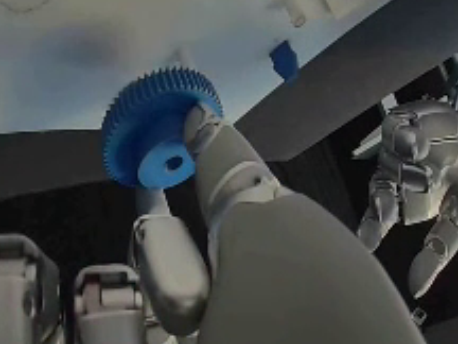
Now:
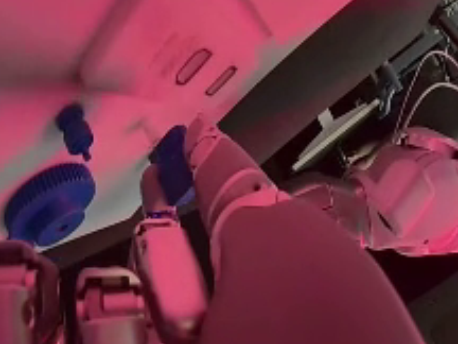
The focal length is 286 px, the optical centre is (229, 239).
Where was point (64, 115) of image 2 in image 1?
out of view
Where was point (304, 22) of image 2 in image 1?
out of view
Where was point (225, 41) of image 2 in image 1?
out of view
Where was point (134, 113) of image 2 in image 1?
out of view
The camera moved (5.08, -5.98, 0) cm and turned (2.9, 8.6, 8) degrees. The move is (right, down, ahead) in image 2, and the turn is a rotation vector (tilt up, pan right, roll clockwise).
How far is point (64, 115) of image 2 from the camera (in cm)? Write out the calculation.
Match in image 1: out of view, so can't triangulate
Estimated depth: about 11.5 cm
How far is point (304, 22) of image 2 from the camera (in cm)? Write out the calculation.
Match in image 1: out of view, so can't triangulate
Estimated depth: about 17.6 cm
